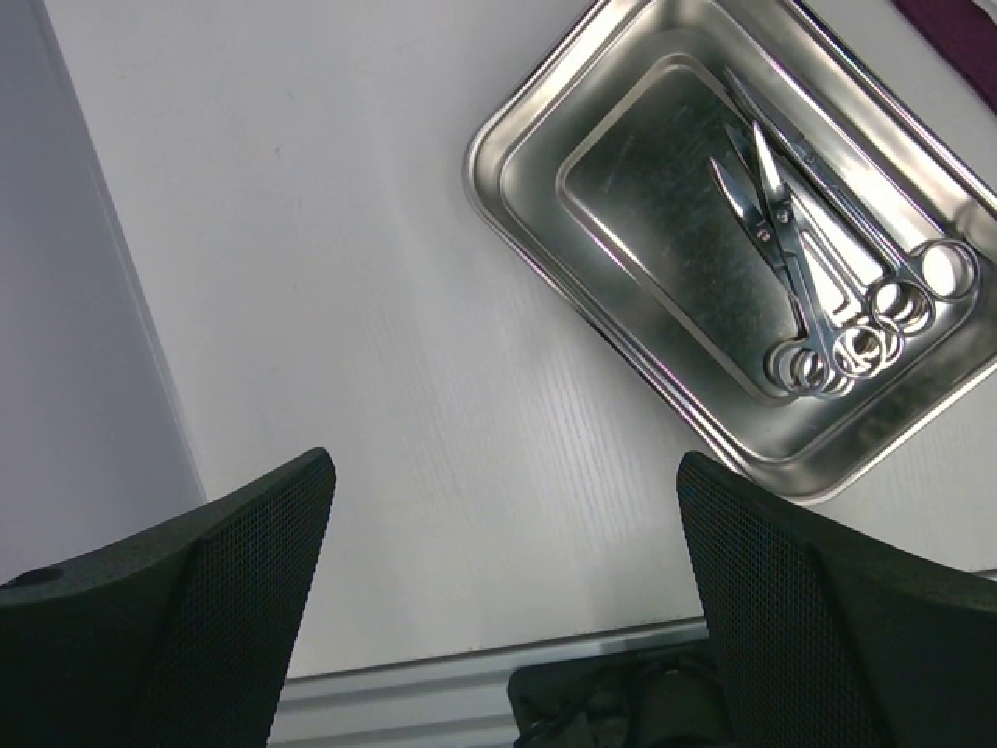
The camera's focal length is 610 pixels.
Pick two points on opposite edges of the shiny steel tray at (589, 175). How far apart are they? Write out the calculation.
Physical span: about 24.1 cm
Opposite edges: (570, 33), (939, 410)
Apparent span = sqrt((939 - 570)^2 + (410 - 33)^2) = 528 px
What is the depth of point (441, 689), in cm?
38.3
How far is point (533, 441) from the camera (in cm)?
34.6
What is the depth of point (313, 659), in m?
0.40
